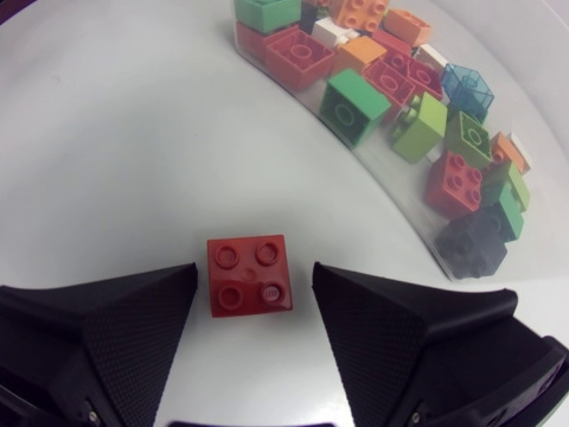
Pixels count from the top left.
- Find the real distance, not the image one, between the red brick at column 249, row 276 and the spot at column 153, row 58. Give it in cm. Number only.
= 16.9
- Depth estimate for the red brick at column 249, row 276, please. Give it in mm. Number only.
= 101
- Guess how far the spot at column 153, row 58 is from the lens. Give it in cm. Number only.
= 15.7
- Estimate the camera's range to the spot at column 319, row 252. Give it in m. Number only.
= 0.130
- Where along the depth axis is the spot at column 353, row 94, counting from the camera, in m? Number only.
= 0.117
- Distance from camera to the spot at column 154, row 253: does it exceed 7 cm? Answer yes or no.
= yes
